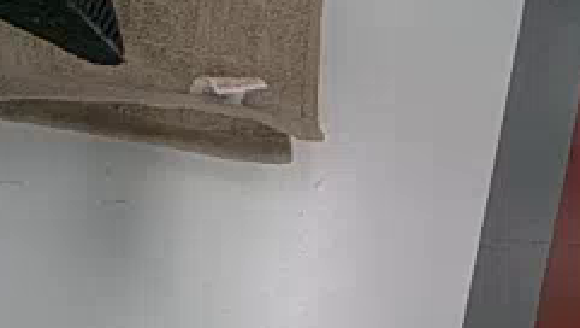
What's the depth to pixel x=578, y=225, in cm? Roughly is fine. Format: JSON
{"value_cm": 203}
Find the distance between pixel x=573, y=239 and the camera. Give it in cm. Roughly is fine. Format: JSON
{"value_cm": 203}
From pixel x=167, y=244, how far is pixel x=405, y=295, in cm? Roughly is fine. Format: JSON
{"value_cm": 18}
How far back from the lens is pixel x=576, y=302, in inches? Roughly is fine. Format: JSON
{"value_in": 83}
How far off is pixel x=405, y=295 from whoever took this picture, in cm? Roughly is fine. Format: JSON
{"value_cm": 36}
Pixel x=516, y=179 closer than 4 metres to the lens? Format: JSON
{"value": true}
